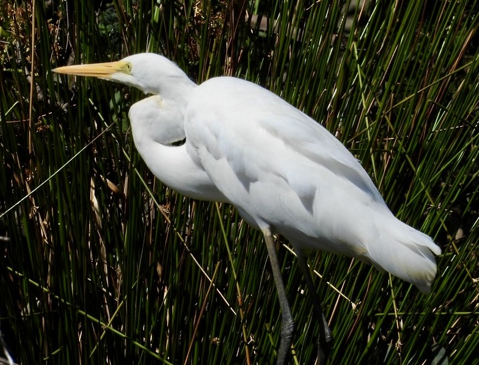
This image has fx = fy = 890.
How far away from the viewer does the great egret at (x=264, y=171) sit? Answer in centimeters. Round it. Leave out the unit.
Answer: 136
